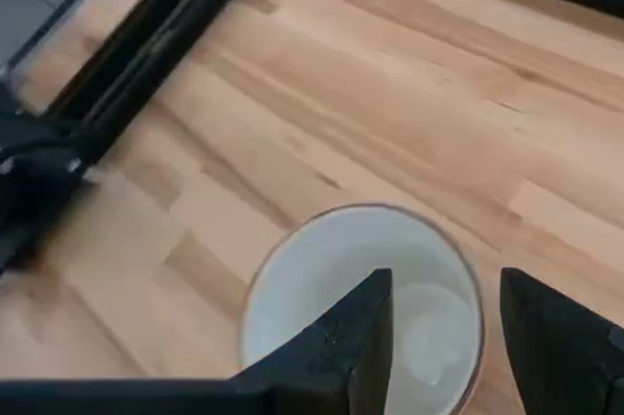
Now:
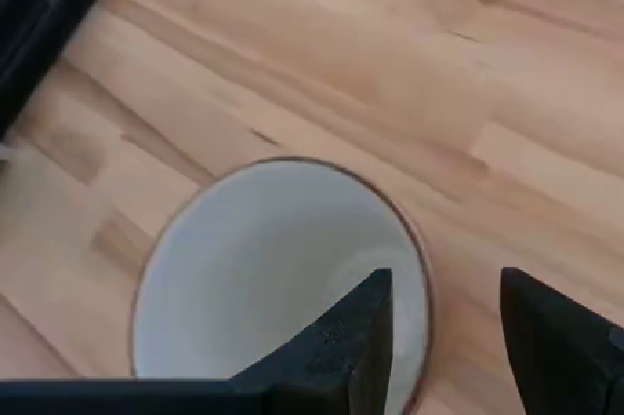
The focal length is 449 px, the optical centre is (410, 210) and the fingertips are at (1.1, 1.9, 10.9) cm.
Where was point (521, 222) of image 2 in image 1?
[549, 269]
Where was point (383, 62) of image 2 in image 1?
[436, 123]
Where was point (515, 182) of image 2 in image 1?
[545, 234]
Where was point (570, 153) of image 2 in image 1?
[596, 212]
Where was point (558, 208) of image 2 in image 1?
[583, 259]
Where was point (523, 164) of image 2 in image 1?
[554, 219]
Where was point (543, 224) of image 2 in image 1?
[569, 271]
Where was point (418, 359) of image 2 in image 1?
[461, 388]
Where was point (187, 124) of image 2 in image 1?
[259, 163]
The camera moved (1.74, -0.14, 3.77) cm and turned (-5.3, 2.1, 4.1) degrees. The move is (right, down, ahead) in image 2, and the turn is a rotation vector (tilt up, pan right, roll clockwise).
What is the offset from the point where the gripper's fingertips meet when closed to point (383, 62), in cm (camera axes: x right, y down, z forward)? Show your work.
In image 1: (436, 123)
Lens distortion: small
With the camera's turn undone = (436, 123) rotated by (5.3, -2.1, -4.1) degrees = (412, 78)
Disparity in x = 412 − 383 = 29 px
Pixels from centre = 412 − 410 = 2 px
Depth = (focal length × move right − pixels from centre × move ahead) / disparity = (449 × 1.74 − 2 × 3.77) / 29 = (781.26 − 7.54) / 29 = 773.72 / 29 = 26.7 cm
Right of the camera = (x − centre x) × depth / focal length = (383 − 410) × 26.7 / 449 = -1.6 cm
Down from the camera = (y − centre y) × depth / focal length = (62 − 210) × 26.7 / 449 = -8.8 cm
From the fingertips = (right, down, depth) − fingertips = (-1.6, -8.8, 26.7) − (1.1, 1.9, 10.9) = (-2.7, -10.7, 15.8) cm
Would closing now pinch that exact spot? no
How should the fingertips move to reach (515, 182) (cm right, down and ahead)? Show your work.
In image 1: (545, 234)
Lens distortion: small, but there's too little parallax to triangulate reliably
Estimated depth ≈ 23.4 cm
Right of the camera = (x − centre x) × depth / focal length = (515 − 410) × 23.4 / 449 = 5.5 cm
Down from the camera = (y − centre y) × depth / focal length = (182 − 210) × 23.4 / 449 = -1.5 cm
From the fingertips = (right, down, depth) − fingertips = (5.5, -1.5, 23.4) − (1.1, 1.9, 10.9) = (4.4, -3.4, 12.5) cm
Would closing now pinch that exact spot? no
